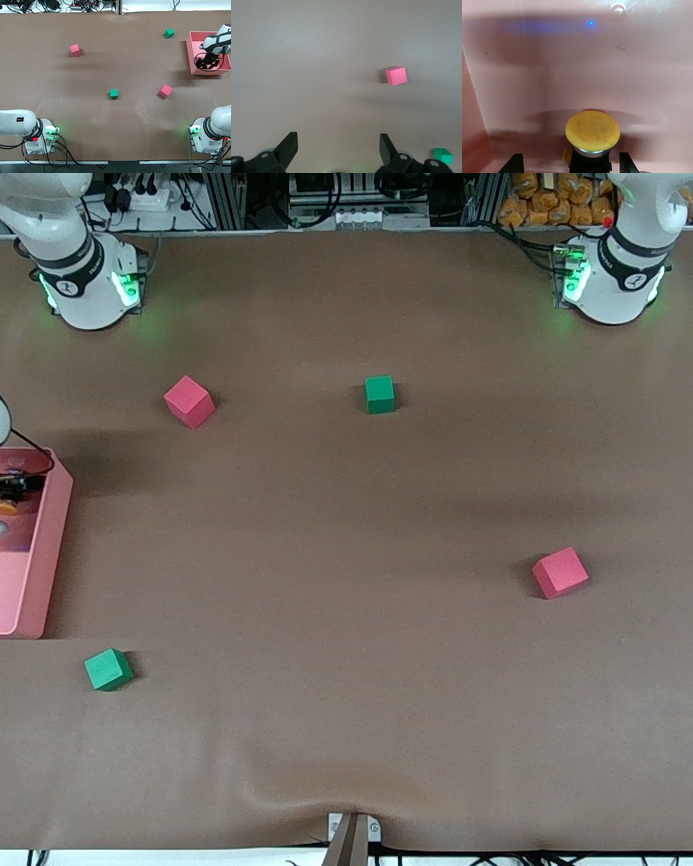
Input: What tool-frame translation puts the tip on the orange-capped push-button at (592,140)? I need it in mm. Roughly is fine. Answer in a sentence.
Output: In gripper coordinates, the offset from the fingertips to the orange-capped push-button at (592,140) is 17 mm right, 37 mm up and 51 mm back.
